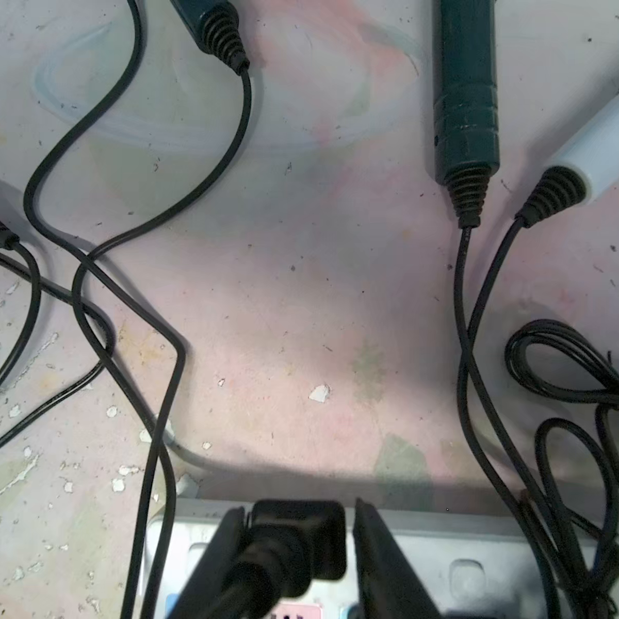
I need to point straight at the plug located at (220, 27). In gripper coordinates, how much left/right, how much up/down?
To line the gripper up with the plug located at (220, 27) in its own frame, it should move 4.6 cm to the left and 14.3 cm up.
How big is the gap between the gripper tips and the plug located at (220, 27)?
The distance from the fingertips to the plug located at (220, 27) is 25.7 cm.
